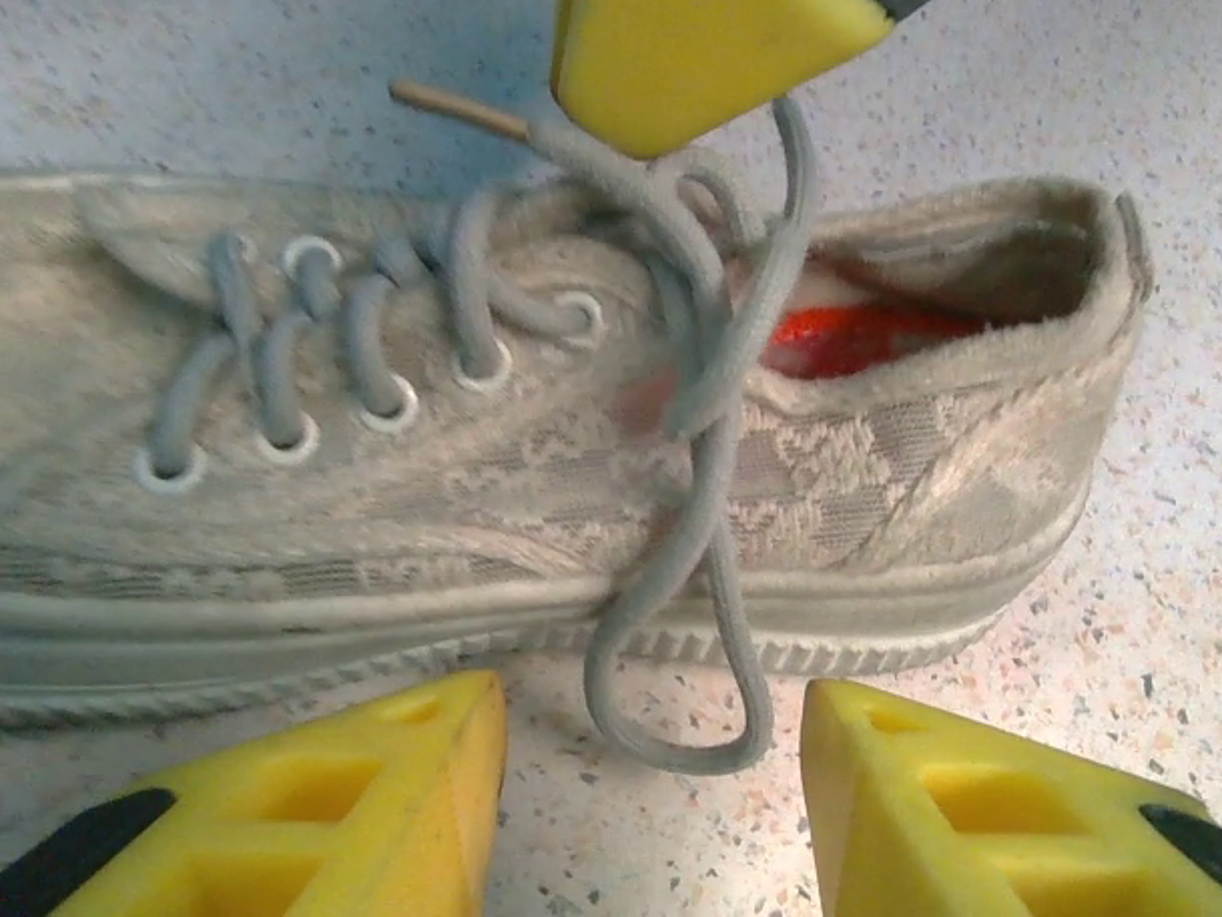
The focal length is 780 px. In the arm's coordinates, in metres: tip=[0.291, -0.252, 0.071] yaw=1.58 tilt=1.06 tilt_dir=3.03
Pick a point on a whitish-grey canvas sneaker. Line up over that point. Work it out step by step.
Whitish-grey canvas sneaker: at (324, 436)
Going straight down, the gripper lands at: (586, 794)
Gap right in the picture ≈ -0.047 m
Gap up in the picture ≈ 0.037 m
Picture right, in the arm's axes = (cos(yaw), sin(yaw)) = (cos(1.58), sin(1.58)) = (-0.009, 1.000)
Picture up, in the arm's axes = (-sin(yaw), cos(yaw)) = (-1.000, -0.009)
Move = gap right × picture right + gap up × picture up = -0.047 × (-0.009, 1.000) + 0.037 × (-1.000, -0.009) = (-0.037, -0.047) m
Goal = tip + move = (0.291, -0.252) + (-0.037, -0.047) = (0.254, -0.299) m
Length of the move = √((-0.037)² + (-0.047)²) = 0.060 m
Already lined up (within 0.02 m)? 0.060 ≥ 0.02, so no
